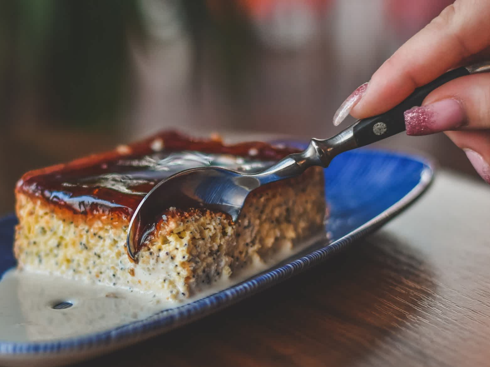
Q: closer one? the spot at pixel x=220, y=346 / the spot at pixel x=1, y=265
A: The spot at pixel x=220, y=346.
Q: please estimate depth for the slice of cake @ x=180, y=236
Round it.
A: Around 0.26 m.
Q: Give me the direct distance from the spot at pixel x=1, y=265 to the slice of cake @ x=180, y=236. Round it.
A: Around 0.07 m.
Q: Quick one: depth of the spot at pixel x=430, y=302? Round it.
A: Around 0.25 m.
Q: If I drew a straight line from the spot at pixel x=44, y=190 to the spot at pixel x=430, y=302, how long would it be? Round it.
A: Around 0.12 m.
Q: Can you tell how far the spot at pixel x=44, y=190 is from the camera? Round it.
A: Around 0.28 m.
